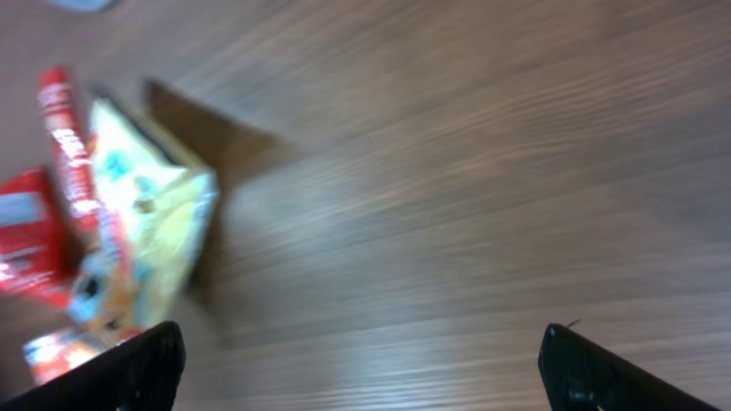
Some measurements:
### If a crop mistakenly cut the snack bag at x=34, y=275 out of the photo, which half was removed, left or right?
(A) right
(B) left
B

### If the red snack bar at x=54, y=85 must end up exactly halfway across the photo, which way does it travel, left or right?
(A) right
(B) left
A

### With x growing to the right, is centre_x minus the snack bag at x=34, y=275's x less than zero?
(A) yes
(B) no
B

### Are both of these false from the camera's view: 'the red snack bar is right of the gripper' and 'the gripper is left of the red snack bar'?
(A) yes
(B) no
A

